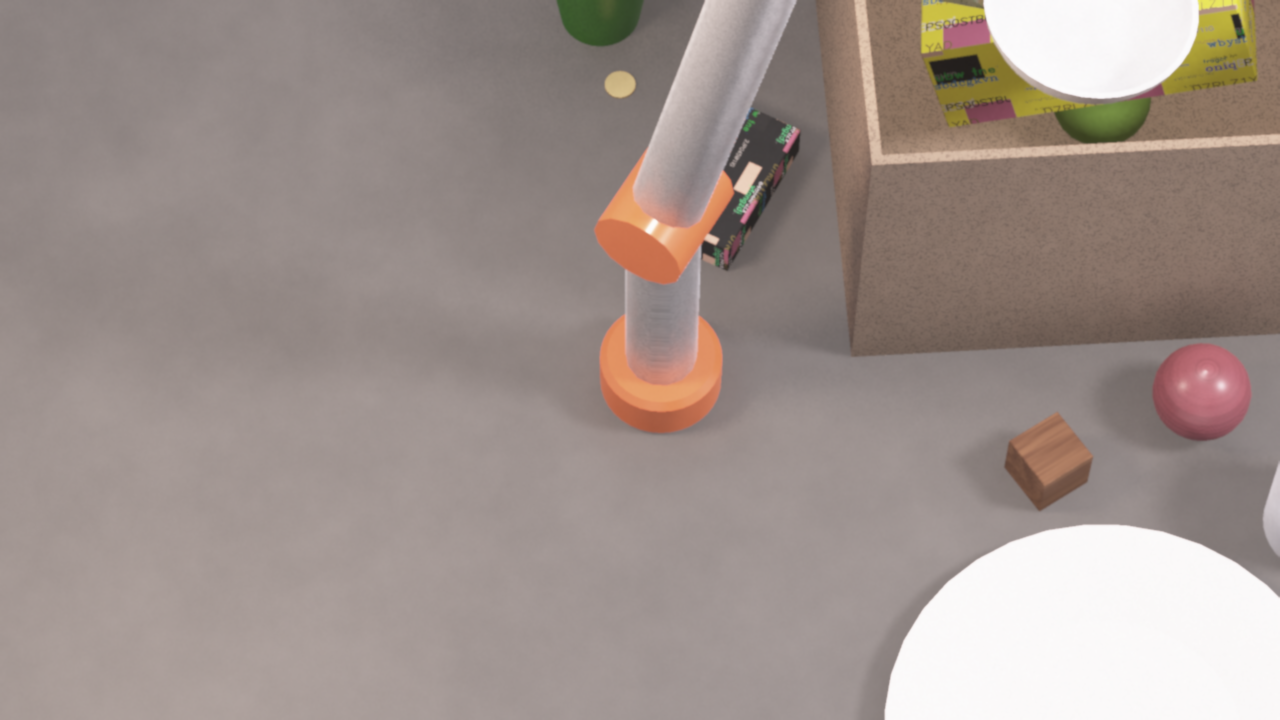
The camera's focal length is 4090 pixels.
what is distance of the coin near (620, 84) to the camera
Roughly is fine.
2.5 m

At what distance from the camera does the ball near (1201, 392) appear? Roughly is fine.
2.3 m

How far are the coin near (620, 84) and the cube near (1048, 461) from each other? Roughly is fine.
0.4 m

